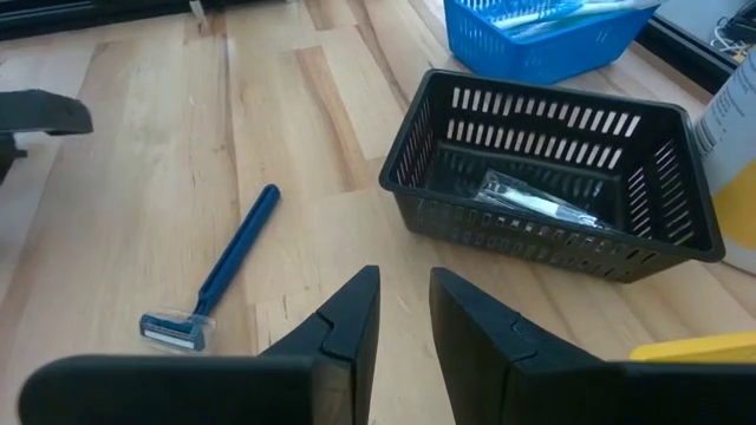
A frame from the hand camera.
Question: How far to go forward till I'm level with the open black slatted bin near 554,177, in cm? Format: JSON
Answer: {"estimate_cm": 15.7}

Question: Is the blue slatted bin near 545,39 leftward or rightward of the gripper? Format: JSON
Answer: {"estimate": "right"}

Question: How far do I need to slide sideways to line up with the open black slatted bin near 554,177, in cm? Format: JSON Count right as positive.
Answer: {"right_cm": 11.1}

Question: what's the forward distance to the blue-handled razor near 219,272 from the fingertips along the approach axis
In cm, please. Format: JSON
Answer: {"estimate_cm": 9.9}

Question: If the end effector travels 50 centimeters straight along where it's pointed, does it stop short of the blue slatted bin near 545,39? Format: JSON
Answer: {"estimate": false}

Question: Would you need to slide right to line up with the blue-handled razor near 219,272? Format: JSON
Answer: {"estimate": false}

